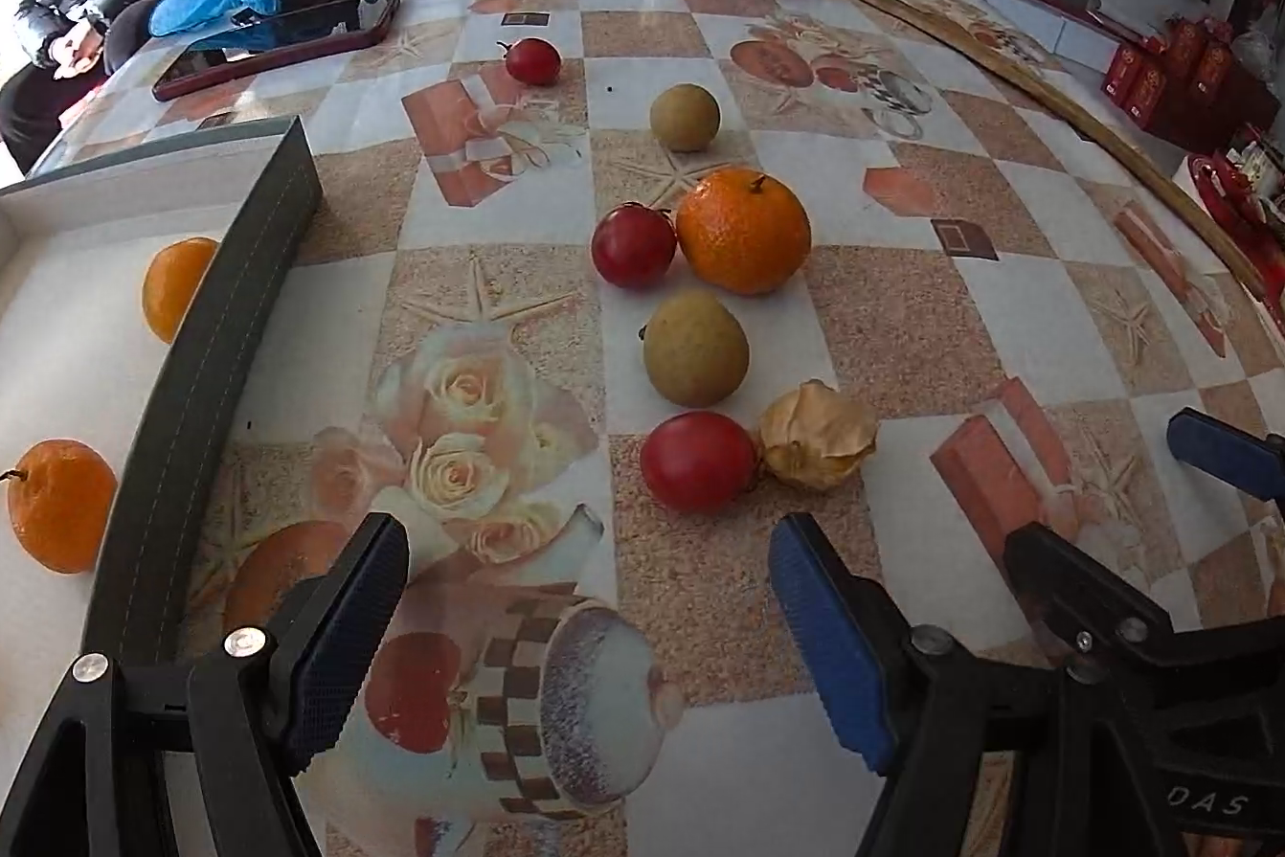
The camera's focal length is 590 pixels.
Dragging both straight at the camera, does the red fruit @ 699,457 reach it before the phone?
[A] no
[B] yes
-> B
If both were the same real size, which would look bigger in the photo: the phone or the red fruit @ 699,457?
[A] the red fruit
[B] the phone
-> A
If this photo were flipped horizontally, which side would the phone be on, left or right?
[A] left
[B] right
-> B
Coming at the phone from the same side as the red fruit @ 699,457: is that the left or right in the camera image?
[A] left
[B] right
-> B
